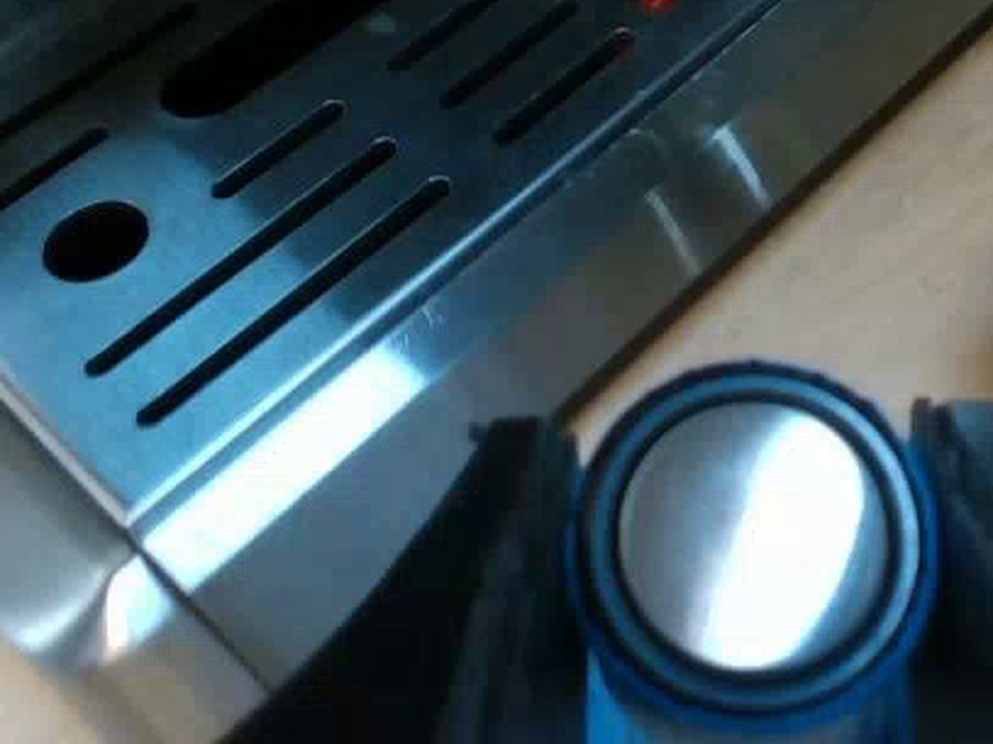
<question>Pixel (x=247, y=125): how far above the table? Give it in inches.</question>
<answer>2.3 inches.</answer>
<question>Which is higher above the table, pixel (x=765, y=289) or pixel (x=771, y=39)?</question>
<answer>Pixel (x=771, y=39).</answer>
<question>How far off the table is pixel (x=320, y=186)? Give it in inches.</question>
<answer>2.2 inches.</answer>
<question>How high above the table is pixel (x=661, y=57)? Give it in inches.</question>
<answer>2.2 inches.</answer>
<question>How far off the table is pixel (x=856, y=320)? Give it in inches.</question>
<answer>0.0 inches.</answer>
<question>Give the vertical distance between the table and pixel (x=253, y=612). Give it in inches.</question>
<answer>1.6 inches.</answer>
